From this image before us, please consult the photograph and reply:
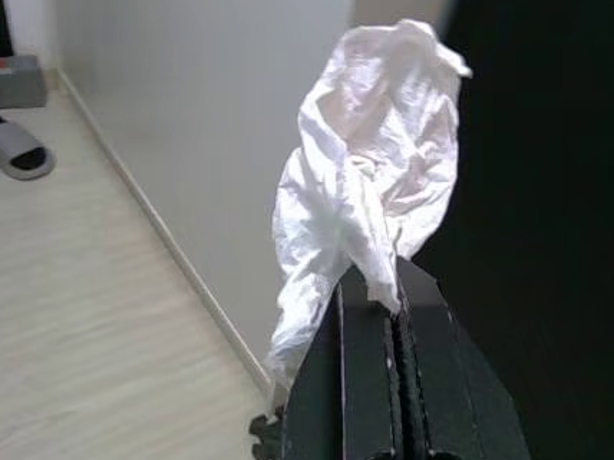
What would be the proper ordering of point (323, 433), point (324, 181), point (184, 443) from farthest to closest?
point (184, 443) > point (324, 181) > point (323, 433)

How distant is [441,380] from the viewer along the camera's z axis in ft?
0.240

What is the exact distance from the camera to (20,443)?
931 millimetres

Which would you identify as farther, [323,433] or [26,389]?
[26,389]

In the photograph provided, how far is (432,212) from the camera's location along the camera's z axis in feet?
0.387

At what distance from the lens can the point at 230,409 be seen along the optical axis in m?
1.002

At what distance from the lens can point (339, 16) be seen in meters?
0.559

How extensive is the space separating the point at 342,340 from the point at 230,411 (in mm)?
972

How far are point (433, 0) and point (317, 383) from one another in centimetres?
58.6

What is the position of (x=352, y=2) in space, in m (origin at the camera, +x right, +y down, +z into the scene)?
(0.043, -0.216, 0.541)

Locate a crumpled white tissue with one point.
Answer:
[365,174]

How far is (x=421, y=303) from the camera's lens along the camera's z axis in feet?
0.276

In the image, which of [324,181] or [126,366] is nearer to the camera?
[324,181]

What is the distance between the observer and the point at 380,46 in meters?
0.110

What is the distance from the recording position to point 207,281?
1089mm

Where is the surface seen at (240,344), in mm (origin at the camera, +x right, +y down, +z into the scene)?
(-116, 199, 1037)
